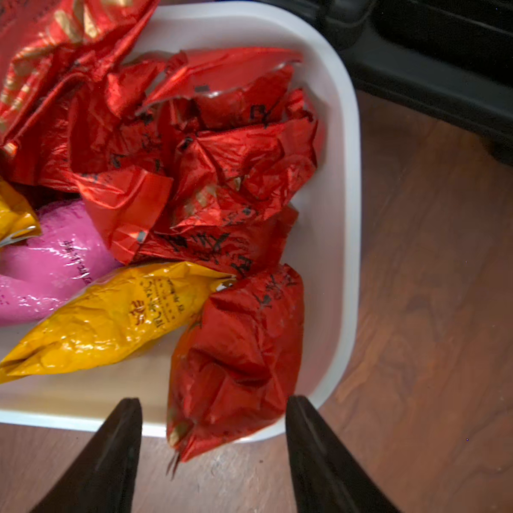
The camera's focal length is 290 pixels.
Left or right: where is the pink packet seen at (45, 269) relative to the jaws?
Left.
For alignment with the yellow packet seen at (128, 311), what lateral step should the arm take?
4.2 centimetres left.
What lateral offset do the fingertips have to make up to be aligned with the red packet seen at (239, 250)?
0.9 centimetres right.
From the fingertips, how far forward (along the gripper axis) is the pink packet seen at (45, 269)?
6.8 centimetres.
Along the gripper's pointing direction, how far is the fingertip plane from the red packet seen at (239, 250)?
5.6 centimetres.
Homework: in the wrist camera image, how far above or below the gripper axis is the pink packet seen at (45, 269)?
1.3 centimetres up.
